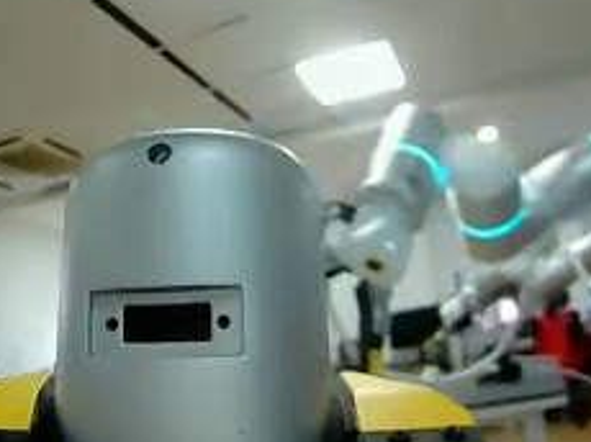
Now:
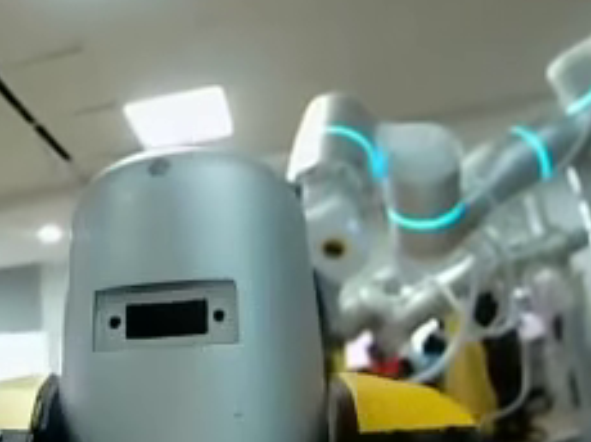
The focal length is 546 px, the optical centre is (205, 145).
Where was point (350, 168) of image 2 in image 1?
[406, 186]
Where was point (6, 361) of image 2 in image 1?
hidden
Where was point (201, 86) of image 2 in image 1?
[368, 42]
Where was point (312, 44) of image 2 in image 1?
out of view
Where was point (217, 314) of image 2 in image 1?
moved
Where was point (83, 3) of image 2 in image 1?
out of view
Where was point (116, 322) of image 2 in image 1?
on the gripper
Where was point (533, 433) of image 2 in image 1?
out of view
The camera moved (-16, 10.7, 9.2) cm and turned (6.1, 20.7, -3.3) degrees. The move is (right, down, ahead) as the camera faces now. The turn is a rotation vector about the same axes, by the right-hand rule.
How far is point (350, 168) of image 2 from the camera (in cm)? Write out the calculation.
Same point in image 1: (406, 186)
Lens distortion: too large to triangulate
Estimated depth ≈ 59.2 cm
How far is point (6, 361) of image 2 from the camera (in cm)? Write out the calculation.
Same point in image 1: hidden, so can't triangulate
Estimated depth ≈ 477.7 cm
